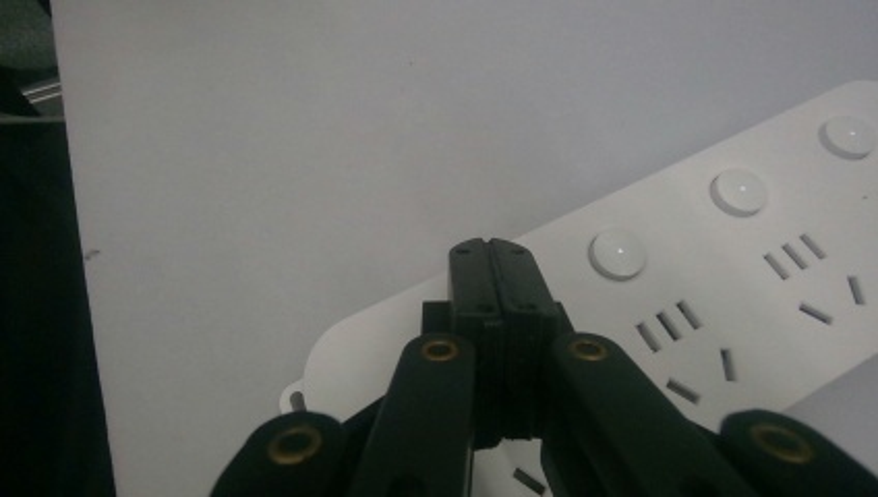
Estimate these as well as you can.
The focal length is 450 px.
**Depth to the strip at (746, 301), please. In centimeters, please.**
approx. 11.3 cm

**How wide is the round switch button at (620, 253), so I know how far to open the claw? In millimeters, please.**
approx. 15 mm

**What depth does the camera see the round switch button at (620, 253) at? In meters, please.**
approx. 0.118 m

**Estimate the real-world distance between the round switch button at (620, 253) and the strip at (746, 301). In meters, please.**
approx. 0.033 m

